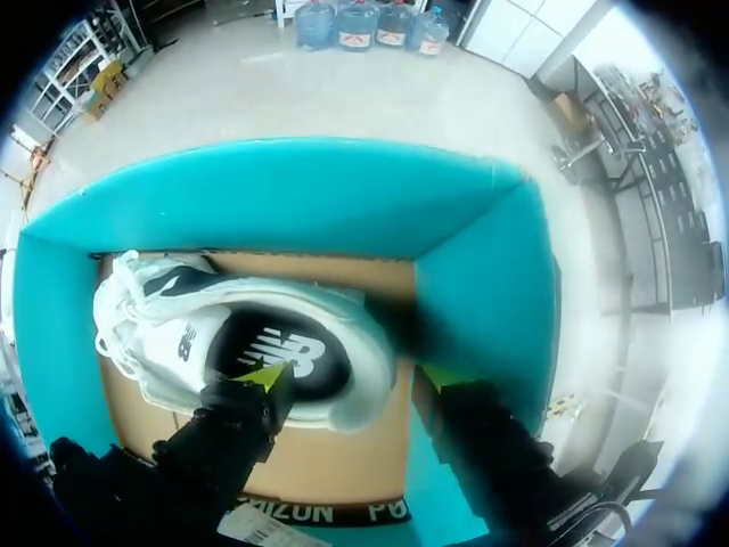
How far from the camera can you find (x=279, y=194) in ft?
0.296

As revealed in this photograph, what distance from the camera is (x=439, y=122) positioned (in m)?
0.246

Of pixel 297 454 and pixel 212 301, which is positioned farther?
pixel 297 454

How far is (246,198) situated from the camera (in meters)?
0.092

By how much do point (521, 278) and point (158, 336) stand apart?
18.4 cm

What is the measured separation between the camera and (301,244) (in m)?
0.158

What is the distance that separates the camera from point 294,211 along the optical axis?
107mm

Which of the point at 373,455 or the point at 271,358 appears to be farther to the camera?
the point at 373,455

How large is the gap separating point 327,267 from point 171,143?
0.905ft

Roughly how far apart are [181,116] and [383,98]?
0.284m

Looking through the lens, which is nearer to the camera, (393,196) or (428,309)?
(393,196)

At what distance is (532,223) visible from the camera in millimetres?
70

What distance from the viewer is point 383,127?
23.5 cm

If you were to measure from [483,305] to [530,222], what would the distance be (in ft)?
0.156

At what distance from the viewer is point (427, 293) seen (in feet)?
0.577

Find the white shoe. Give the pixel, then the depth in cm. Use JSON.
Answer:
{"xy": [160, 343], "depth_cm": 10.1}

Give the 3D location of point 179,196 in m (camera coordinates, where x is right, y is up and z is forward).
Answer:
(-0.079, 0.035, 0.082)

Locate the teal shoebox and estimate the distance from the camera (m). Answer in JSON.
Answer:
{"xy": [286, 194], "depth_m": 0.091}

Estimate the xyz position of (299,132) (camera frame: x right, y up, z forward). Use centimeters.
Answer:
(-6.3, 15.6, 22.3)
